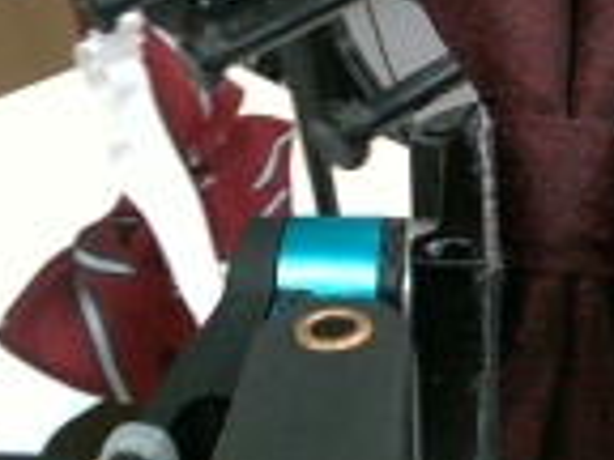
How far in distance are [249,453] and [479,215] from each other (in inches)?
1.40

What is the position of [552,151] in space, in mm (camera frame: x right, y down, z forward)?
(26, -8, 96)

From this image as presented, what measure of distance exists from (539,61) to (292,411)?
0.175 ft

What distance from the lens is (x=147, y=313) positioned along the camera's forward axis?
30.5 cm

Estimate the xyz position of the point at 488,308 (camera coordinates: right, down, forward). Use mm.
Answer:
(15, 7, 77)

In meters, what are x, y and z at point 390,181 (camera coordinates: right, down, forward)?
(0.045, -0.026, 0.488)

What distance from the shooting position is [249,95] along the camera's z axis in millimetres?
613

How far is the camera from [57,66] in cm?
212.3

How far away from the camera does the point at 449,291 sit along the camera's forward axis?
7.7cm

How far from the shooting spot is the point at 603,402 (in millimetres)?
92

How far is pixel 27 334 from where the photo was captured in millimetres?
290

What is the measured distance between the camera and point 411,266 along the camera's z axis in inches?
3.15

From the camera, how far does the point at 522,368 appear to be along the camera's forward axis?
0.095m

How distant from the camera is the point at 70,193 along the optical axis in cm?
51.3

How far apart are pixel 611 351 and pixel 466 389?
22 mm
